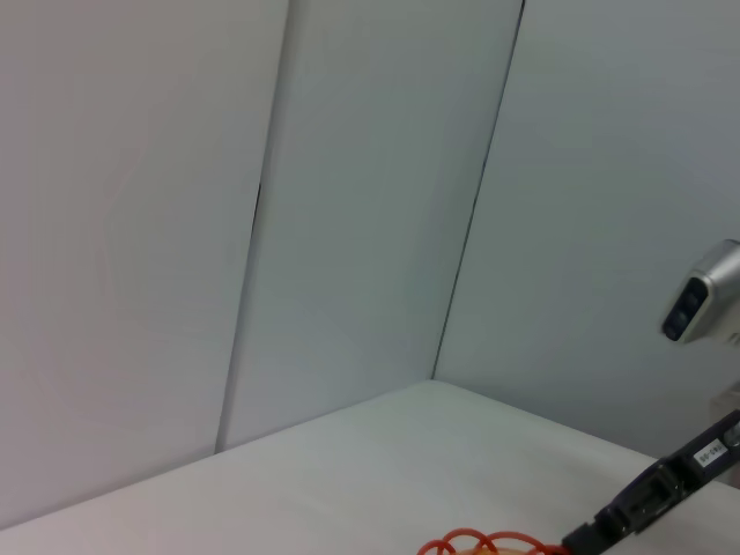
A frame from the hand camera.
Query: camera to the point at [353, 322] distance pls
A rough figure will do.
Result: roughly 71 centimetres
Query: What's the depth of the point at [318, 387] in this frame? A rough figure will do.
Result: roughly 69 centimetres
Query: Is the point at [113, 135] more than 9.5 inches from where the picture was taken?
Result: yes
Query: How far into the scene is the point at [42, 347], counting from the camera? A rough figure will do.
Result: roughly 41 centimetres
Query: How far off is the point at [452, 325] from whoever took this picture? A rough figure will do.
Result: roughly 92 centimetres
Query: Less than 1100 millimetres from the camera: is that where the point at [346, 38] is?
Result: yes
